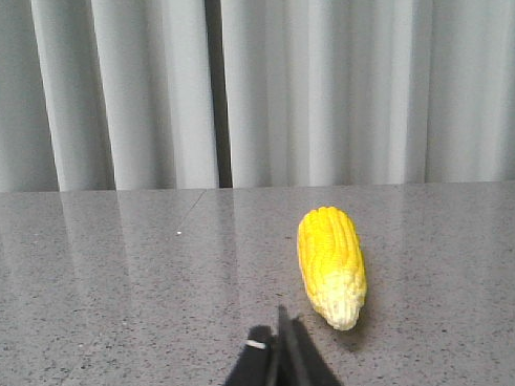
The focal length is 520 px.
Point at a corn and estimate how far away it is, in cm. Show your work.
Pixel: (331, 263)
Edges: (301, 273), (364, 264)
Apparent size = √((364 - 301)² + (273 - 264)²) = 64 px
Real size ≈ 4.6 cm
Distance = focal length · real size / apparent size = 520 · 4.6 / 64 = 37.4 cm
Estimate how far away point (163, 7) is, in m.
0.70
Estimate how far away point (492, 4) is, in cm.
66.8
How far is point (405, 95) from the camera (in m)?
0.69
